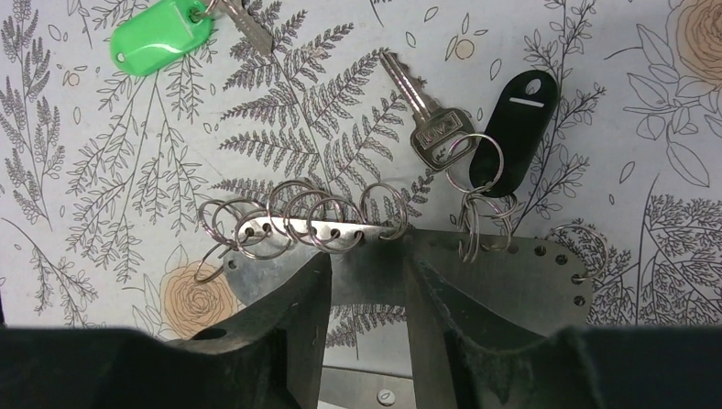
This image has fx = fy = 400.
Operator: Judging from the image, how far is the green-headed key located at column 159, row 38 from the black tag located at column 517, row 120 (inches)? Return JSON.
Robot: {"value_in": 5.9}
Operator: What's the camera's distance to the green-headed key located at column 159, row 38 (inches)? Return JSON.
Robot: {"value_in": 6.7}
Operator: From where the camera is, is the floral tablecloth located at column 86, row 171 the more distant one compared to the plain key located at column 416, row 111? Return JSON.
Robot: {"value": true}
Operator: Which of the spot at column 171, row 160 and the black tag located at column 517, row 120 is the camera farther from? Return JSON.
Robot: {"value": "spot at column 171, row 160"}
Operator: Where along the depth axis is the spot at column 418, row 82, counting from the camera (inches)? Return JSON.
Robot: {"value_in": 6.2}
Operator: So how far away from us is the spot at column 399, row 81 in this picture (inches)? Return JSON.
Robot: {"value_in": 6.2}
Operator: From where this photo was taken, how far away is the spot at column 7, row 35 (inches)? Return JSON.
Robot: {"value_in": 7.7}
